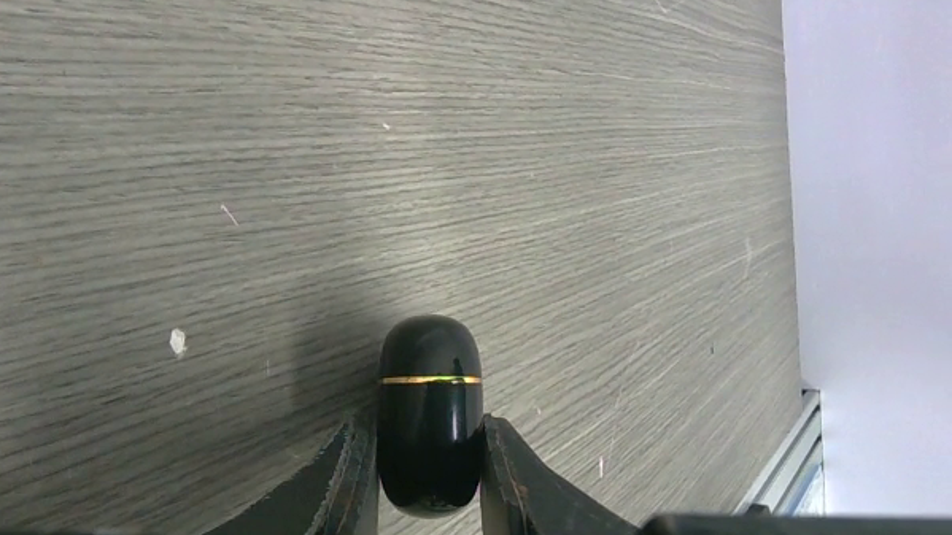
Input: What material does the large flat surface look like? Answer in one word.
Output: Wood
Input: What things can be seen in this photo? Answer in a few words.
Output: Shiny black rounded object, black gripper fingers, grey wood-grain surface, white panel
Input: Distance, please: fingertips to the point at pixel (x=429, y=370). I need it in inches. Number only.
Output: 1.0
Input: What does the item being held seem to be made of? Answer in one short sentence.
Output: It seems to be made of glossy plastic.
